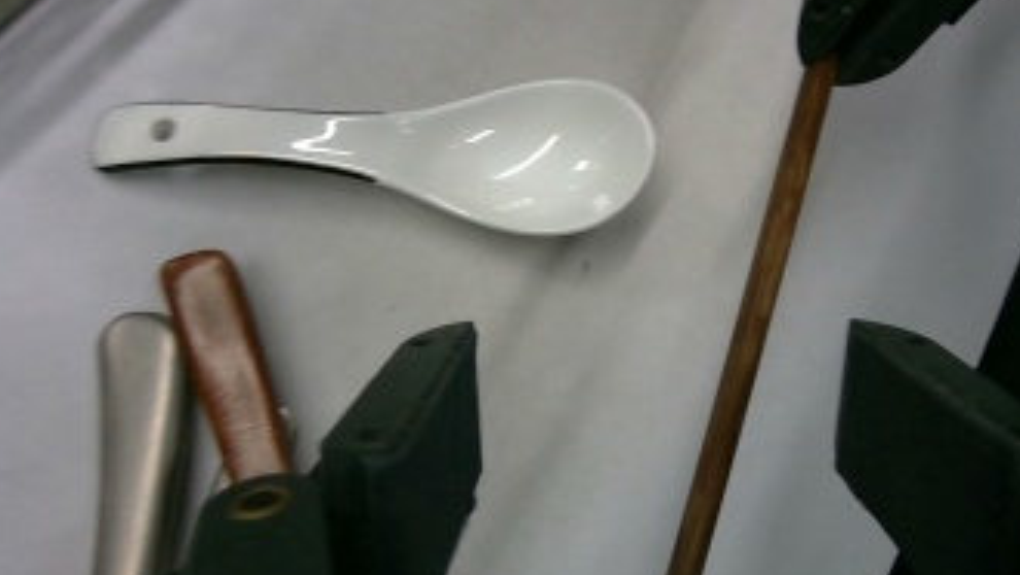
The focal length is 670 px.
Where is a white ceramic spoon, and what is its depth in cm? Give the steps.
Location: (459, 143)
Endpoints: (94, 156), (653, 156)
Size in the image = 653 - 94 = 559 px
Physical size ≈ 13.3 cm
Distance from the camera = focal length × physical size / size in the image = 670 × 13.3 / 559 = 15.9 cm
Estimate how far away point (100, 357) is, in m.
0.15
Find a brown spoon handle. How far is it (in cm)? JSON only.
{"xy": [221, 353], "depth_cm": 14.7}
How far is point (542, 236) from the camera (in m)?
0.18
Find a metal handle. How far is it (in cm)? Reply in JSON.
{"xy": [134, 428], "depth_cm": 14.4}
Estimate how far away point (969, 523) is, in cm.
7.4
